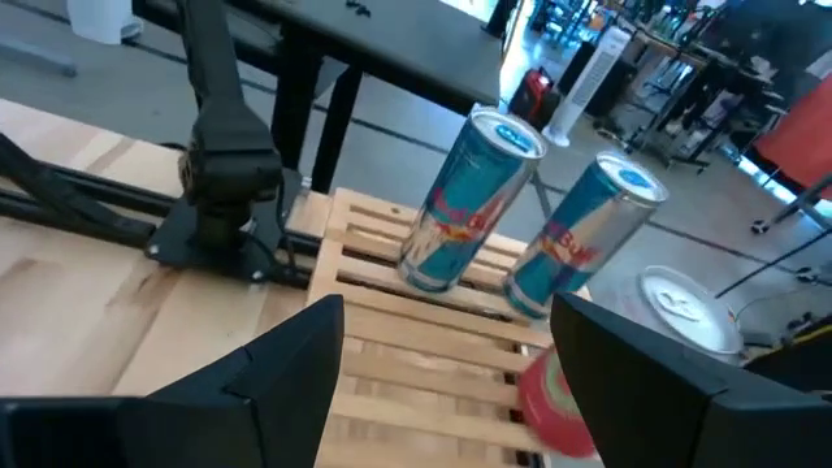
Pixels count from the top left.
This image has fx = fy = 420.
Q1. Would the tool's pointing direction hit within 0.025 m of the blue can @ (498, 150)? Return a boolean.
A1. False

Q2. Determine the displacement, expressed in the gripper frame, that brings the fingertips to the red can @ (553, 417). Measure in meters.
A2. 0.074 m to the right; 0.136 m down; 0.102 m forward.

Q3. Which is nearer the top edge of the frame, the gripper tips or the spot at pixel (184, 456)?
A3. The gripper tips.

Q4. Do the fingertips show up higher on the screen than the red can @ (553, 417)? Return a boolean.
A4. True.

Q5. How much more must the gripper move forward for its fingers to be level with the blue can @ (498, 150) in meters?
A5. Roughly 0.149 m.

